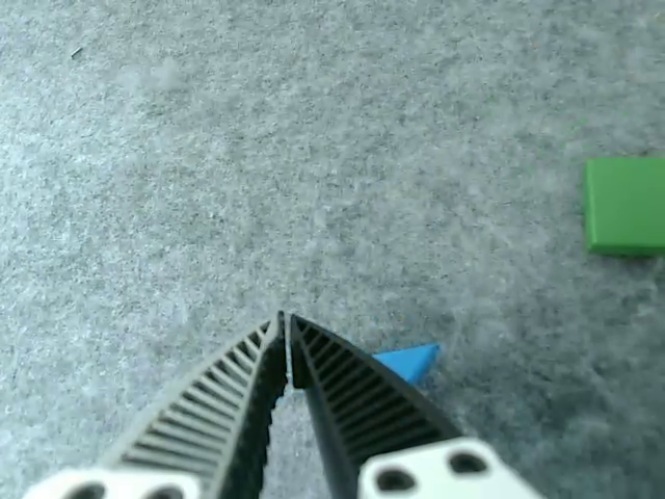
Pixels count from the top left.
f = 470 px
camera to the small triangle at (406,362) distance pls 163 millimeters
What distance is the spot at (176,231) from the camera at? 218 millimeters
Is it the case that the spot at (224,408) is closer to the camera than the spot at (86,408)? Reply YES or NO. YES
